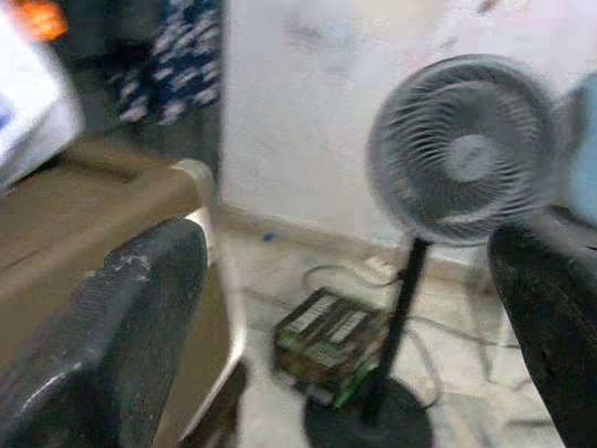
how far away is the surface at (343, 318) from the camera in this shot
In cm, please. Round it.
104
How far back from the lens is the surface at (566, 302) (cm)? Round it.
7
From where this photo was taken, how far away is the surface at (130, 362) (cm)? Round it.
7
